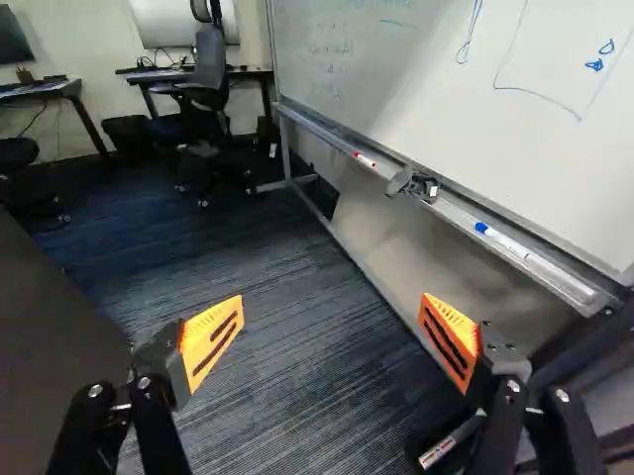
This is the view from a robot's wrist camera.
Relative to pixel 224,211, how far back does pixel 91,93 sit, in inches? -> 11.4
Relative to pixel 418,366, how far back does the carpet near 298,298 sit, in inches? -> 9.4
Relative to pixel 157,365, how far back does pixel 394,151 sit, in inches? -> 26.2
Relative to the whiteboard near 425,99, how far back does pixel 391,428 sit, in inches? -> 7.8
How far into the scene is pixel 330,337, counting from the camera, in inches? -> 41.7
